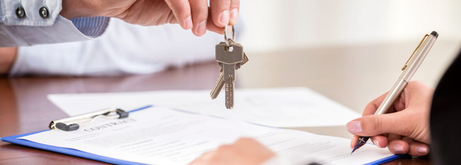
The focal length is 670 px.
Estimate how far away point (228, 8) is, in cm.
69.5
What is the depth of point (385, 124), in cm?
59.2
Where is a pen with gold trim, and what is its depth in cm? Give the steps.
Pixel: (403, 79)
Opposite edges: (350, 153), (434, 31)
Span in pixels = sqrt((434 - 350)^2 + (153 - 31)^2) = 148 px
Actual span: about 14.1 cm
Distance from the camera = focal length * actual span / span in pixels = 670 * 14.1 / 148 = 63.8 cm
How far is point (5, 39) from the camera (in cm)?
83.9
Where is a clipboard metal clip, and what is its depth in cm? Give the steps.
Pixel: (86, 119)
Opposite edges: (48, 127), (127, 112)
Span in pixels = sqrt((127 - 48)^2 + (127 - 112)^2) = 80 px
Actual span: about 8.3 cm
Distance from the camera = focal length * actual span / span in pixels = 670 * 8.3 / 80 = 69.5 cm
